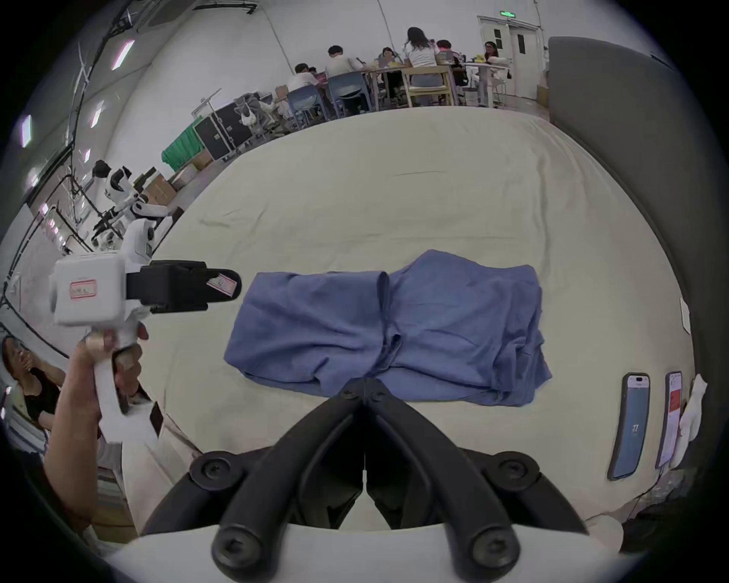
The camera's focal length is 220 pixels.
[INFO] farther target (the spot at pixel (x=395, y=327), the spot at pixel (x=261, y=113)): The spot at pixel (x=261, y=113)
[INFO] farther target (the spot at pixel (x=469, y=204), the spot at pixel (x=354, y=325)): The spot at pixel (x=469, y=204)
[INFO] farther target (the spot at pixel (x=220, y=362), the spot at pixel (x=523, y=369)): The spot at pixel (x=220, y=362)
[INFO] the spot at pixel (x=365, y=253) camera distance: 351 millimeters
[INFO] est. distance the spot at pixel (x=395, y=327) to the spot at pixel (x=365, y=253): 150 millimeters
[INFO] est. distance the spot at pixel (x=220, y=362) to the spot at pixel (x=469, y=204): 532 millimeters
